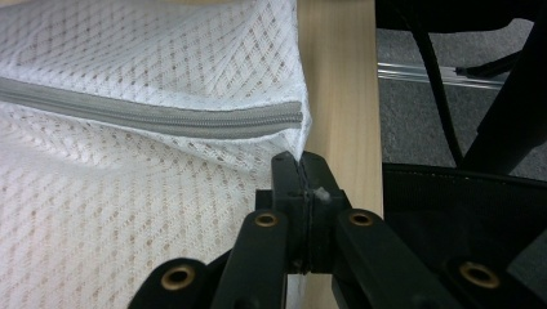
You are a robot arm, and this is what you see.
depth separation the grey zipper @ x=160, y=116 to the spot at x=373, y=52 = 51 mm
